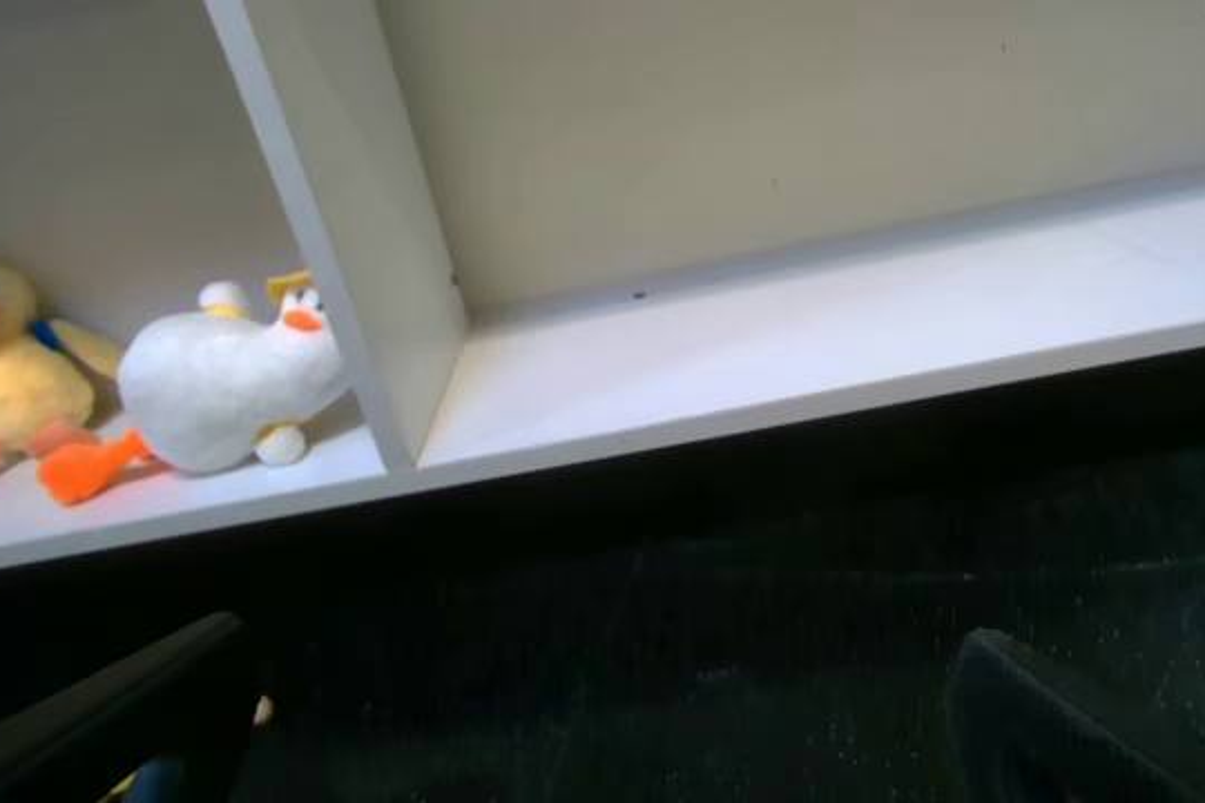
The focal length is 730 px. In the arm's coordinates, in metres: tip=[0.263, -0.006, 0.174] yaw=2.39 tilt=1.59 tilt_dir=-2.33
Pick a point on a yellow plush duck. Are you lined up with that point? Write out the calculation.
Yellow plush duck: at (18, 391)
Spot straight below the gripper: below the picture
Offset right in the picture ≈ -0.345 m
Offset up in the picture ≈ 0.283 m
Picture right, in the arm's axes = (cos(yaw), sin(yaw)) = (cos(2.39), sin(2.39)) = (-0.731, 0.683)
Picture up, in the arm's axes = (-sin(yaw), cos(yaw)) = (-0.683, -0.731)
Move = offset right × picture right + offset up × picture up = -0.345 × (-0.731, 0.683) + 0.283 × (-0.683, -0.731) = (0.059, -0.443) m
Target = tip + move = (0.263, -0.006) + (0.059, -0.443) = (0.322, -0.449) m
Distance to move = √(0.059² + (-0.443)²) = 0.447 m
Lined up (within 0.02 m)? 0.447 ≥ 0.02, so no
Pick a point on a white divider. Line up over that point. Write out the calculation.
White divider: at (306, 52)
Spot straight below the gripper: below the picture
Offset right in the picture ≈ -0.104 m
Offset up in the picture ≈ 0.243 m
Picture right, in the arm's axes = (cos(yaw), sin(yaw)) = (cos(2.39), sin(2.39)) = (-0.731, 0.683)
Picture up, in the arm's axes = (-sin(yaw), cos(yaw)) = (-0.683, -0.731)
Move = offset right × picture right + offset up × picture up = -0.104 × (-0.731, 0.683) + 0.243 × (-0.683, -0.731) = (-0.090, -0.249) m
Target = tip + move = (0.263, -0.006) + (-0.090, -0.249) = (0.173, -0.255) m
Distance to move = √((-0.090)² + (-0.249)²) = 0.265 m
Lined up to begin with (within 0.02 m)? 0.265 ≥ 0.02, so no
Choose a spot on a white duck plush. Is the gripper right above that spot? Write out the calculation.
White duck plush: at (228, 380)
Spot straight below the gripper: below the picture
Offset right in the picture ≈ -0.186 m
Offset up in the picture ≈ 0.223 m
Picture right, in the arm's axes = (cos(yaw), sin(yaw)) = (cos(2.39), sin(2.39)) = (-0.731, 0.683)
Picture up, in the arm's axes = (-sin(yaw), cos(yaw)) = (-0.683, -0.731)
Move = offset right × picture right + offset up × picture up = -0.186 × (-0.731, 0.683) + 0.223 × (-0.683, -0.731) = (-0.016, -0.290) m
Target = tip + move = (0.263, -0.006) + (-0.016, -0.290) = (0.247, -0.296) m
Distance to move = √((-0.016)² + (-0.290)²) = 0.290 m
Lined up (within 0.02 m)? 0.290 ≥ 0.02, so no
